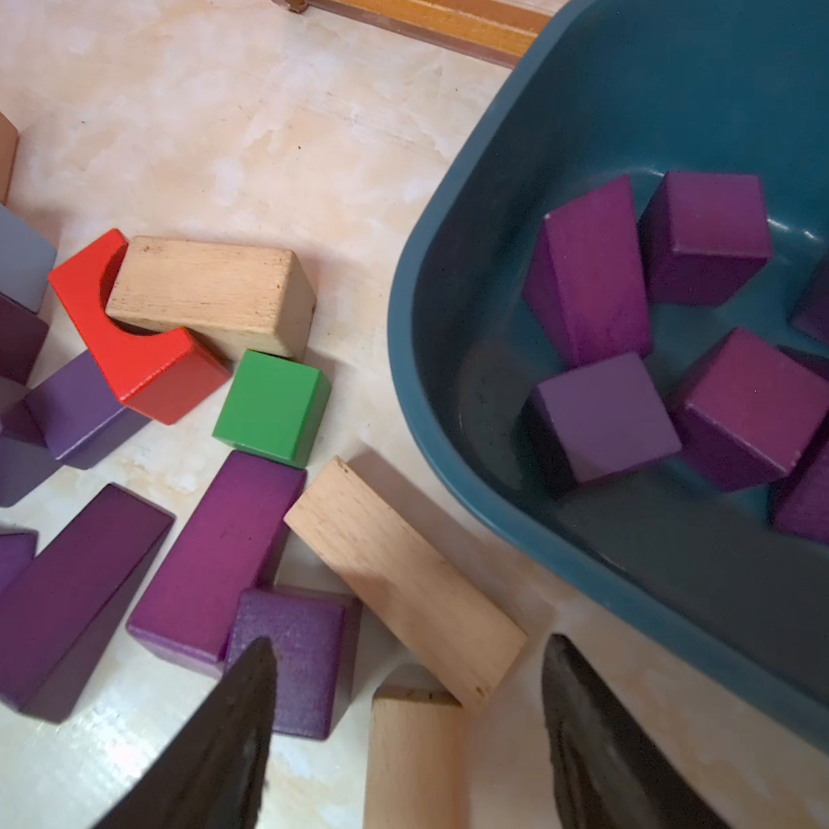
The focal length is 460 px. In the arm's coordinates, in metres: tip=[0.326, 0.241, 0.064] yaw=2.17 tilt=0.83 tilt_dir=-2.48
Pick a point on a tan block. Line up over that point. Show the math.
Tan block: at (415, 760)
Going straight down, the gripper lands at: (415, 644)
Error right in the picture: about 0.001 m
Error up in the picture: about -0.026 m
Picture right, in the arm's axes = (cos(yaw), sin(yaw)) = (cos(2.17), sin(2.17)) = (-0.564, 0.826)
Picture up, in the arm's axes = (-sin(yaw), cos(yaw)) = (-0.826, -0.564)
Move = error right * picture right + error up * picture up = 0.001 * (-0.564, 0.826) + (-0.026) * (-0.826, -0.564) = (0.021, 0.015) m
New position = tip + move = (0.326, 0.241) + (0.021, 0.015) = (0.347, 0.256) m
Length of the move = sqrt(0.021^2 + 0.015^2) = 0.026 m
Lined up before moving (within 0.02 m)? 0.026 >= 0.02, so no
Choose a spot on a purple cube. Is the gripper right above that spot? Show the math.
Purple cube: at (305, 645)
Going straight down, the gripper lands at: (415, 644)
Error right in the picture: about -0.028 m
Error up in the picture: about 0.000 m
Picture right, in the arm's axes = (cos(yaw), sin(yaw)) = (cos(2.17), sin(2.17)) = (-0.564, 0.826)
Picture up, in the arm's axes = (-sin(yaw), cos(yaw)) = (-0.826, -0.564)
Move = error right * picture right + error up * picture up = -0.028 * (-0.564, 0.826) + 0.000 * (-0.826, -0.564) = (0.016, -0.023) m
New position = tip + move = (0.326, 0.241) + (0.016, -0.023) = (0.342, 0.218) m
Length of the move = sqrt(0.016^2 + (-0.023)^2) = 0.028 m
Lined up (within 0.02 m)? 0.028 >= 0.02, so no
